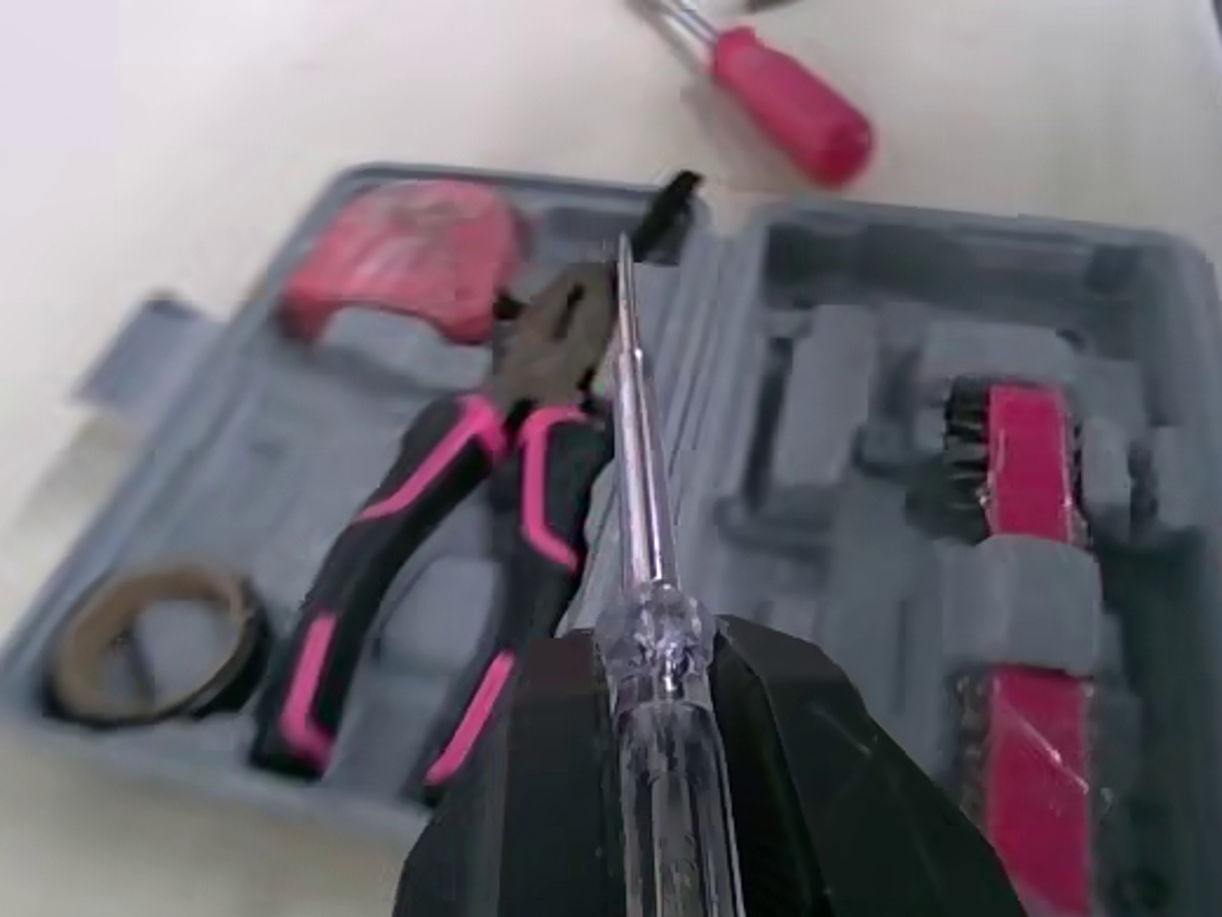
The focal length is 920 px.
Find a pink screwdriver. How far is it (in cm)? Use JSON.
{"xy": [798, 111], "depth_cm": 29.0}
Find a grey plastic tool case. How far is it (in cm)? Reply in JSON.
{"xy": [810, 338], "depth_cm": 22.9}
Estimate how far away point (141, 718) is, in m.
0.18
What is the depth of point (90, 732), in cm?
18.3
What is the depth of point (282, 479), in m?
0.22
